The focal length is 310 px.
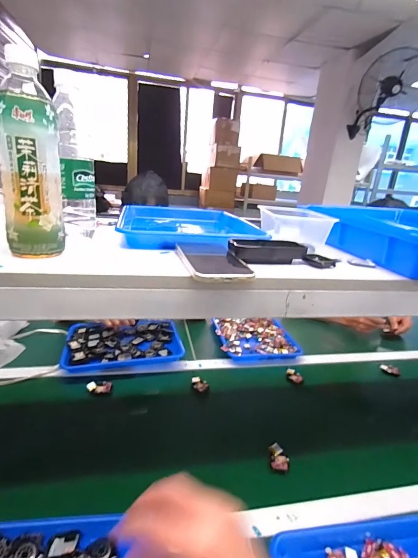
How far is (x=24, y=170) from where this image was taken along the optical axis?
337mm

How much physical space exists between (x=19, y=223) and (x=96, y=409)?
2.362 feet

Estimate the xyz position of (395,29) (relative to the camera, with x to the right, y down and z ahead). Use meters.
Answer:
(1.237, -1.649, 2.035)

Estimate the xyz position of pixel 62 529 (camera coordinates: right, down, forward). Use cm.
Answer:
(-21.6, 36.9, 45.3)

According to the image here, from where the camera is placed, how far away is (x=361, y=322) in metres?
1.071

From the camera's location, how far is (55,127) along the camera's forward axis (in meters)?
0.346

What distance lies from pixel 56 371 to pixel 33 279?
584 mm

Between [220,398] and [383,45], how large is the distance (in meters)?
2.611

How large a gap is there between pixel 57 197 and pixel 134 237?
12.1cm

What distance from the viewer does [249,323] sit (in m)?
1.103

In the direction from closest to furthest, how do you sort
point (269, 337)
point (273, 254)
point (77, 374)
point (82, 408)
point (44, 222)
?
point (44, 222) < point (273, 254) < point (77, 374) < point (82, 408) < point (269, 337)

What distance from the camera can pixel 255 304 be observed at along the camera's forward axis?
38.8 centimetres

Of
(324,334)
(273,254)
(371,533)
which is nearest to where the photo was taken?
(273,254)

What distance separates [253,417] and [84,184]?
22.65 inches

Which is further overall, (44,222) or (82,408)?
(82,408)

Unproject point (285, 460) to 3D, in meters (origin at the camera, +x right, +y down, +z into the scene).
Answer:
(0.150, 0.354, 0.601)

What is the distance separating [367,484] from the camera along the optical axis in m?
0.555

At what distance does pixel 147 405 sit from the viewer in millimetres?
968

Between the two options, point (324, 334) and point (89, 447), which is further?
point (324, 334)

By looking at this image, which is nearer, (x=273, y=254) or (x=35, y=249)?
(x=35, y=249)

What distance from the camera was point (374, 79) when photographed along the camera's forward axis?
2.247 m

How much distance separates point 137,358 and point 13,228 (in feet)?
1.870

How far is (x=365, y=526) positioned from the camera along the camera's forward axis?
48.8cm
